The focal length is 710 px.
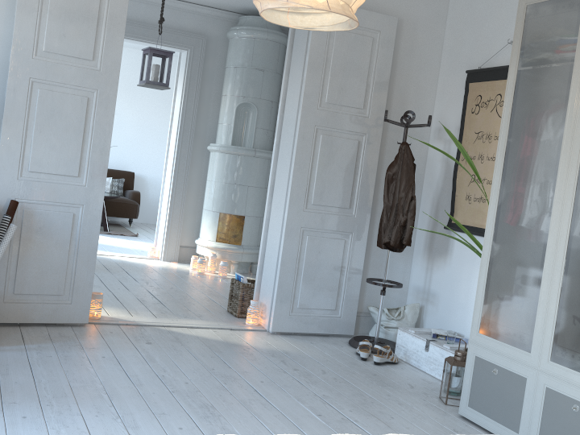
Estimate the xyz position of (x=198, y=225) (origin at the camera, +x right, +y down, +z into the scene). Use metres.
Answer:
(-1.03, 0.09, 7.97)

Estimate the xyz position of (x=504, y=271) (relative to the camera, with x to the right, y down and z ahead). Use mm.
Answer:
(1775, 448, 6070)

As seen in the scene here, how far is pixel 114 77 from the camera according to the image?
172 inches

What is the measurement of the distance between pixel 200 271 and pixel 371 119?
9.24 ft

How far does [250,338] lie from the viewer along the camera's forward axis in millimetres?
4811

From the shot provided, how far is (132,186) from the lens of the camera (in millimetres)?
11320

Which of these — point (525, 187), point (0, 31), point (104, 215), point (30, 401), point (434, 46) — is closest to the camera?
point (30, 401)

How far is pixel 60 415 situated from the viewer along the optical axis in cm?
296

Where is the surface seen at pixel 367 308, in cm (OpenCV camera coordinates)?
(57, 67, 539)

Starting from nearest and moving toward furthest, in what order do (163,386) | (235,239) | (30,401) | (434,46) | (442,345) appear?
(30,401) < (163,386) < (442,345) < (434,46) < (235,239)

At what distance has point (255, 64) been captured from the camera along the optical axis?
7448 mm

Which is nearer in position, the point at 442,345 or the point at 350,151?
the point at 442,345

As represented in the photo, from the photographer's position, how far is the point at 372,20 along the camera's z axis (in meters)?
5.08

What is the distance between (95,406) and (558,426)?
6.64ft

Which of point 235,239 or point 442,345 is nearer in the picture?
point 442,345

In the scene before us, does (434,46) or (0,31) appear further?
(434,46)

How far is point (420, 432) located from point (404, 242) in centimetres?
168

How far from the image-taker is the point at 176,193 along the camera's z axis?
7.76m

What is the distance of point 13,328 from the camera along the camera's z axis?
4.18m

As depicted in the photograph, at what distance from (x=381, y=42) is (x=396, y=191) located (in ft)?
3.60

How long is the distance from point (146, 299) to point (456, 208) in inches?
96.8

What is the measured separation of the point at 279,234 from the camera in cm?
508

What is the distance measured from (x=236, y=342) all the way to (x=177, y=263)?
329cm
